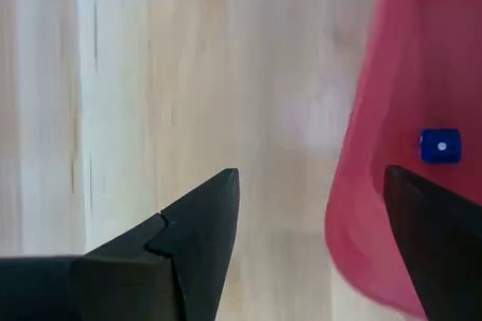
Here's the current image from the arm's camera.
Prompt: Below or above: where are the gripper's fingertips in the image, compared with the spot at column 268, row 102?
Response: In the image, the gripper's fingertips are below the spot at column 268, row 102.

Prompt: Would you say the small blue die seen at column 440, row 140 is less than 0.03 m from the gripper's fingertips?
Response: No.

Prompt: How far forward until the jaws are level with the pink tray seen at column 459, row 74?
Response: 0.044 m ahead.

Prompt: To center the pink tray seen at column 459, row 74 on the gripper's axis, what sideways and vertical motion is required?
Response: Approximately 0.060 m to the right and 0.027 m up.

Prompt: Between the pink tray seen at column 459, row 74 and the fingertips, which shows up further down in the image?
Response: The fingertips are further down in the image.

